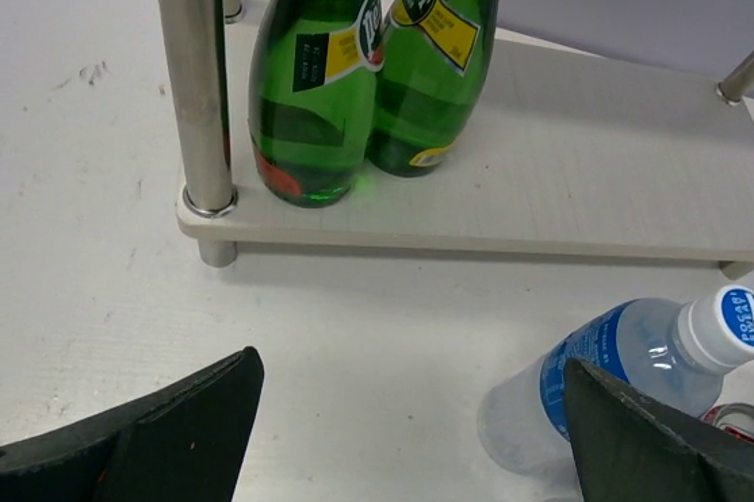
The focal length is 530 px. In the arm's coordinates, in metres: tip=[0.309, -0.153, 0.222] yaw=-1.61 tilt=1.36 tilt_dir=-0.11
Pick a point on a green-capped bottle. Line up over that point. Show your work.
Green-capped bottle: at (317, 57)
Spot straight below the gripper: (315, 477)
Offset right in the image ≈ -0.039 m
Offset up in the image ≈ 0.149 m
Image right, in the arm's axes = (cos(yaw), sin(yaw)) = (cos(-1.61), sin(-1.61)) = (-0.039, -0.999)
Image up, in the arm's axes = (-sin(yaw), cos(yaw)) = (0.999, -0.039)
Move = offset right · image right + offset up · image up = -0.039 · (-0.039, -0.999) + 0.149 · (0.999, -0.039) = (0.150, 0.033) m
Goal = tip + move = (0.309, -0.153) + (0.150, 0.033) = (0.459, -0.120) m
Distance to move = √(0.150² + 0.033²) = 0.154 m
Already lined up (within 0.02 m)? 0.154 ≥ 0.02, so no
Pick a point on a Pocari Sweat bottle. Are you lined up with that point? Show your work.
Pocari Sweat bottle: at (672, 348)
Spot straight below the gripper: (315, 477)
Offset right in the image ≈ 0.120 m
Offset up in the image ≈ 0.033 m
Image right, in the arm's axes = (cos(yaw), sin(yaw)) = (cos(-1.61), sin(-1.61)) = (-0.039, -0.999)
Image up, in the arm's axes = (-sin(yaw), cos(yaw)) = (0.999, -0.039)
Move = offset right · image right + offset up · image up = 0.120 · (-0.039, -0.999) + 0.033 · (0.999, -0.039) = (0.028, -0.121) m
Goal = tip + move = (0.309, -0.153) + (0.028, -0.121) = (0.337, -0.274) m
Distance to move = √(0.028² + (-0.121)²) = 0.124 m
Lined up (within 0.02 m)? 0.124 ≥ 0.02, so no
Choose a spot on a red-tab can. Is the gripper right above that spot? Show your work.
Red-tab can: at (747, 422)
Spot straight below the gripper: (315, 477)
Offset right in the image ≈ 0.203 m
Offset up in the image ≈ 0.020 m
Image right, in the arm's axes = (cos(yaw), sin(yaw)) = (cos(-1.61), sin(-1.61)) = (-0.039, -0.999)
Image up, in the arm's axes = (-sin(yaw), cos(yaw)) = (0.999, -0.039)
Move = offset right · image right + offset up · image up = 0.203 · (-0.039, -0.999) + 0.020 · (0.999, -0.039) = (0.012, -0.204) m
Goal = tip + move = (0.309, -0.153) + (0.012, -0.204) = (0.321, -0.357) m
Distance to move = √(0.012² + (-0.204)²) = 0.204 m
Lined up (within 0.02 m)? 0.204 ≥ 0.02, so no
